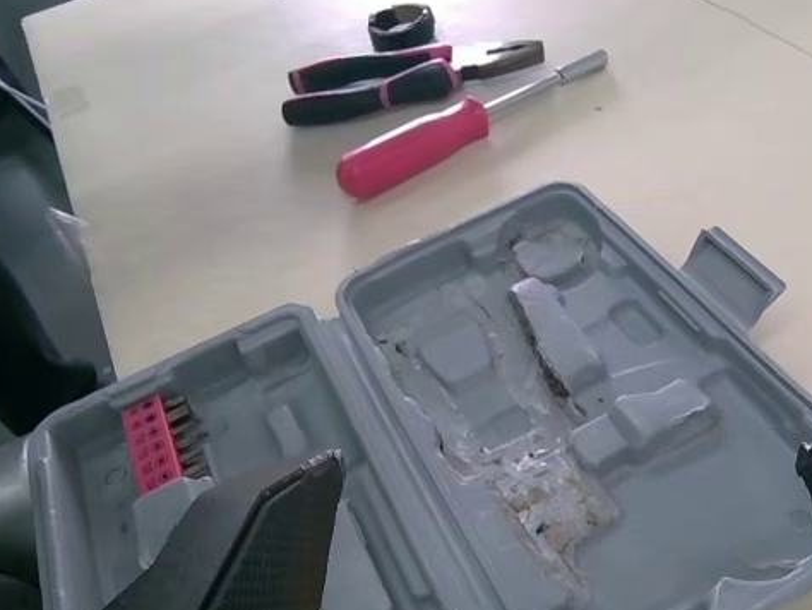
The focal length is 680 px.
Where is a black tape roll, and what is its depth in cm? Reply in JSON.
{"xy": [400, 26], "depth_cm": 43.6}
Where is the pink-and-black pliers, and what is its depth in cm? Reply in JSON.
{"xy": [352, 86], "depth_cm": 40.3}
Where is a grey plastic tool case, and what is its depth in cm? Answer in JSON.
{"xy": [564, 427], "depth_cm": 24.4}
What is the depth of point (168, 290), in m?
0.325
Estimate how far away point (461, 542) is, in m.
0.211
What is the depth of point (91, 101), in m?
0.453
